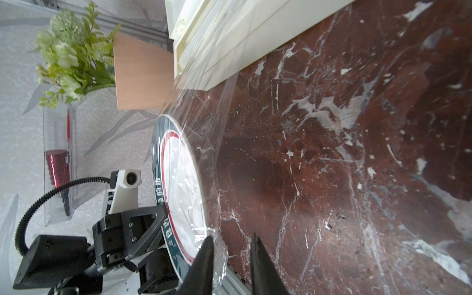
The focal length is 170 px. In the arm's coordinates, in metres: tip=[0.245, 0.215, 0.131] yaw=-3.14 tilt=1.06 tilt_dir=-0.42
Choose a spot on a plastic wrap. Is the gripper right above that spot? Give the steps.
Plastic wrap: at (177, 162)
Spot straight below the gripper: (342, 198)
Offset right in the image ≈ -0.124 m
Offset up in the image ≈ 0.024 m
Image right, in the arm's axes = (cos(yaw), sin(yaw)) = (cos(-3.14), sin(-3.14)) = (-1.000, -0.002)
Image up, in the arm's axes = (-sin(yaw), cos(yaw)) = (0.002, -1.000)
Move = offset right · image right + offset up · image up = -0.124 · (-1.000, -0.002) + 0.024 · (0.002, -1.000) = (0.124, -0.024) m
Target = tip + move = (0.245, 0.215) + (0.124, -0.024) = (0.369, 0.191) m
Distance to move = √(0.124² + (-0.024)²) = 0.126 m
Lined up (within 0.02 m)? 0.126 ≥ 0.02, so no
